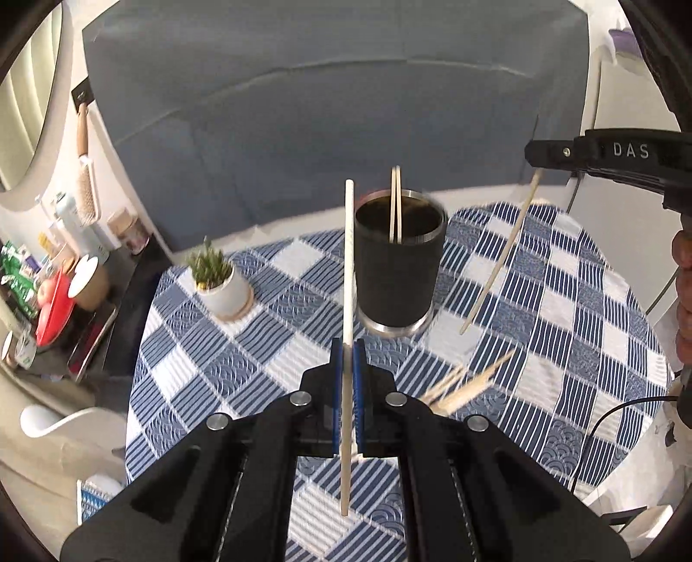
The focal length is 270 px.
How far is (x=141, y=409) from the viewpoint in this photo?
0.967 ft

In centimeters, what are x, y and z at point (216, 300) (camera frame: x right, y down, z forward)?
(-18.9, 2.7, 35.7)

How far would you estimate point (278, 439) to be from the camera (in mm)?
60

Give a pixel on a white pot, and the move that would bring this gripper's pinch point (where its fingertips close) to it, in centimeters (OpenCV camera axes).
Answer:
(220, 285), offset (-18.5, -3.0, 23.5)

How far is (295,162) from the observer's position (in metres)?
0.466

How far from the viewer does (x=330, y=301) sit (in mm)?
408

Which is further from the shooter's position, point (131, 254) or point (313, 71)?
point (131, 254)

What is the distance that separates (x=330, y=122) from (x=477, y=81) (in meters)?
0.321

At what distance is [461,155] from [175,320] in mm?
676

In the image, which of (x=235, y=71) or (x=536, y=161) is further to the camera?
(x=235, y=71)

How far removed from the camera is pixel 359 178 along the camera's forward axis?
51.9cm

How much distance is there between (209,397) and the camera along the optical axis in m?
0.313

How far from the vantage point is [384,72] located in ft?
1.177

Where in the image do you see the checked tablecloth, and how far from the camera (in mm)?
(562, 302), 348 mm

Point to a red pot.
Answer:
(52, 311)

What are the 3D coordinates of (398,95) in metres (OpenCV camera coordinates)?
(0.098, -0.344, 0.396)

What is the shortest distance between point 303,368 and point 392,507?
21.2 cm

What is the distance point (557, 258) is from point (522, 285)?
14.3 cm

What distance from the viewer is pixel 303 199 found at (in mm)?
533

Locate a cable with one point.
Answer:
[597,423]

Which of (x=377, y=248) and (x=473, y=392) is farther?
(x=473, y=392)
